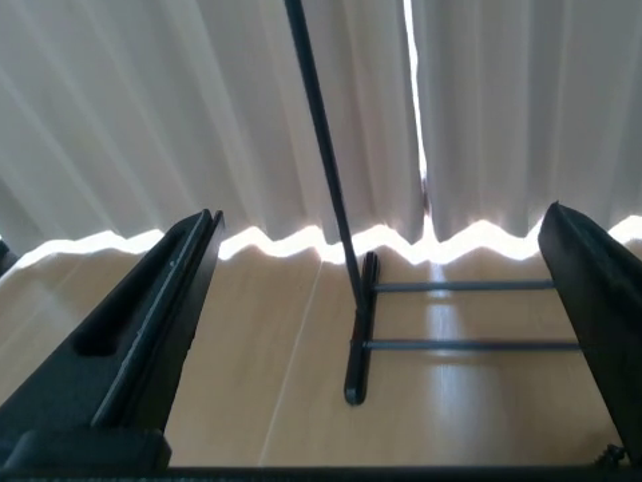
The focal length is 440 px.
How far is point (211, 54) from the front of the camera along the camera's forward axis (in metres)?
0.992

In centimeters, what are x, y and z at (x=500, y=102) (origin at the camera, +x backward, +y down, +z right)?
(-91.8, -29.7, 38.7)

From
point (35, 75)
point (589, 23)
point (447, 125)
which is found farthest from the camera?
point (35, 75)

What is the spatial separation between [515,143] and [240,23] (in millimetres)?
653

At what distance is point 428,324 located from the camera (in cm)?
102.1

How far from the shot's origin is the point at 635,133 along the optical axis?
88.5cm

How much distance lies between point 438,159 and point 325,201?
313 mm

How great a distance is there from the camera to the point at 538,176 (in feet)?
3.304

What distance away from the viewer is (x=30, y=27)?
1067 millimetres

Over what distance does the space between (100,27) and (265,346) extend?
0.818 metres

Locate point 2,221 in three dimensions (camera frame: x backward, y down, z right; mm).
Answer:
(-1560, -65, -1070)

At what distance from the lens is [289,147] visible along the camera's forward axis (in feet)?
3.769

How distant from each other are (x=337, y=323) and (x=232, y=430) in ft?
1.098

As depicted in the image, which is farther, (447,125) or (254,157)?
(254,157)

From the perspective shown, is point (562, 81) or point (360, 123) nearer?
point (562, 81)

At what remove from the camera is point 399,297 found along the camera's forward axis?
3.613 ft

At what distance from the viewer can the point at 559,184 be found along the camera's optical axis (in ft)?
3.363

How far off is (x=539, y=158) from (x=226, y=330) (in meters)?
0.871

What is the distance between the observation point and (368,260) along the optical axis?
3.927 ft

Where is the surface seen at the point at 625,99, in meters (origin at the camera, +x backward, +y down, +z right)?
(-0.837, -0.282, 0.608)

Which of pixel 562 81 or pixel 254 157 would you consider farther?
pixel 254 157

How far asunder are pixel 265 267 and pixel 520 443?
0.790 m

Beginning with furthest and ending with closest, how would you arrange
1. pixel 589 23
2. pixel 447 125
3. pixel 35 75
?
pixel 35 75 > pixel 447 125 > pixel 589 23
